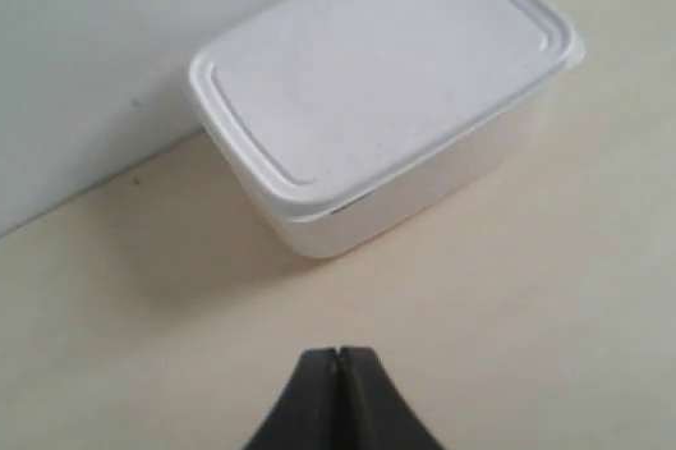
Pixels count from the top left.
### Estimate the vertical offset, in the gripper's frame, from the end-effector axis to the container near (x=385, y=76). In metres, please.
Up: 0.030 metres.

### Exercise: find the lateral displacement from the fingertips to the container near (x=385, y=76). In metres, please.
Right: 0.027 metres.

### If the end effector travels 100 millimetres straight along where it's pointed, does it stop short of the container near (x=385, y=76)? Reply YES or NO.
YES.

